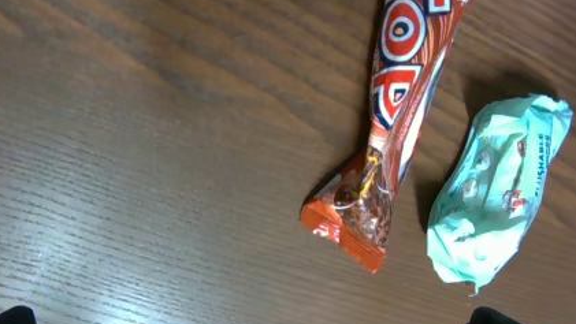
(1) Need to know how long the teal packet at <485, 209> is before moving on. In metres, please. A rough figure will do. Answer in JSON.
Solution: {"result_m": 0.11}
(2) For this image, determine the depth of the teal packet at <485, 209>. In metres, please. A rough figure will do. Answer in JSON.
Solution: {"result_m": 0.24}
